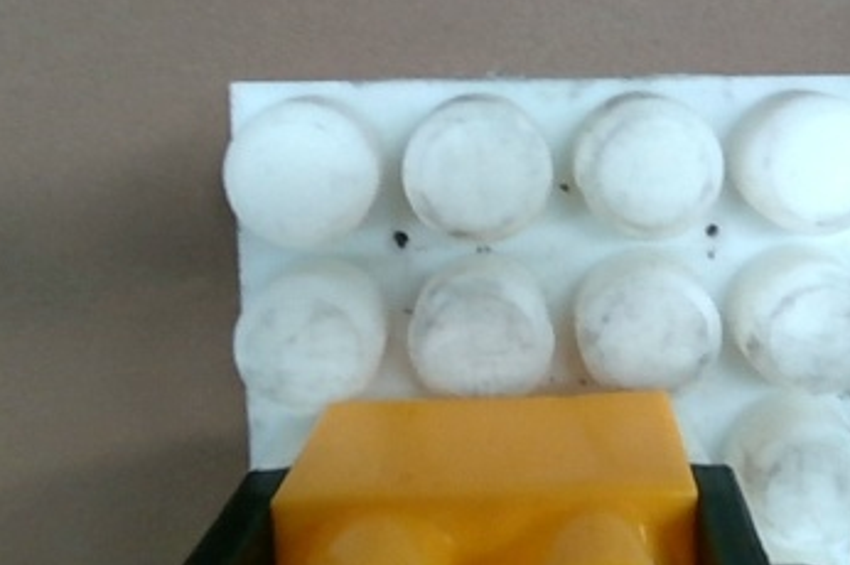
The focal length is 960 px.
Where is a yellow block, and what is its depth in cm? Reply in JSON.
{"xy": [472, 541], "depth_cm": 13.5}
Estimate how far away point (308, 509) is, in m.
0.135
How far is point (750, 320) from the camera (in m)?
0.182
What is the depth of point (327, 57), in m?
0.187
